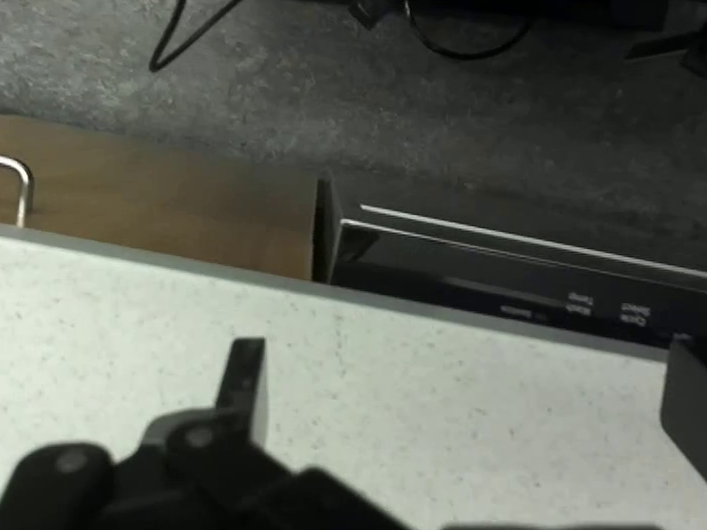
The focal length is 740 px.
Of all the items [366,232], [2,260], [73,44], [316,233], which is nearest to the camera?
[2,260]

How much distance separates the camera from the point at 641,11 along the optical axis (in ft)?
3.514

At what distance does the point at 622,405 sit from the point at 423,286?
0.371ft

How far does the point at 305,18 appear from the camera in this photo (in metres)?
1.139

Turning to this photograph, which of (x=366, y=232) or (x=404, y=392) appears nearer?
(x=404, y=392)

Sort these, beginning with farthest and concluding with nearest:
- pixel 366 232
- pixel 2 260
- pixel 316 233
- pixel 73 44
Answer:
1. pixel 73 44
2. pixel 316 233
3. pixel 366 232
4. pixel 2 260

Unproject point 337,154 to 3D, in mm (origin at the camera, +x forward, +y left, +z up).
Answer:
(1186, 26, 179)

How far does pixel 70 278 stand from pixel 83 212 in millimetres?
160

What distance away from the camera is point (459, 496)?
355mm

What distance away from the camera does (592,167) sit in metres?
1.202

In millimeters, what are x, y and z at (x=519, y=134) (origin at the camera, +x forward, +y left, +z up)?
(1187, -263, 208)

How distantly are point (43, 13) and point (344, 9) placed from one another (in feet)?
1.539

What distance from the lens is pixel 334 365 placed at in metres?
0.338

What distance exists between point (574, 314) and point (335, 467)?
15.4 centimetres

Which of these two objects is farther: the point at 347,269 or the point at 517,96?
the point at 517,96

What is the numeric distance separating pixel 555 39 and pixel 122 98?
2.247 feet

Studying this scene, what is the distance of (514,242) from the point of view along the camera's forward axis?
416mm

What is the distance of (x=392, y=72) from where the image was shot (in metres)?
1.160

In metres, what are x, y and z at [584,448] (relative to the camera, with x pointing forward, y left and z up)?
(0.350, -0.108, -0.086)

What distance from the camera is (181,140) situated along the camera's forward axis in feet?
3.856

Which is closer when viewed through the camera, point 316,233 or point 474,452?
point 474,452

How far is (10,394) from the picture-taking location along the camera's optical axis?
337 mm

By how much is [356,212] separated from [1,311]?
19.3 centimetres
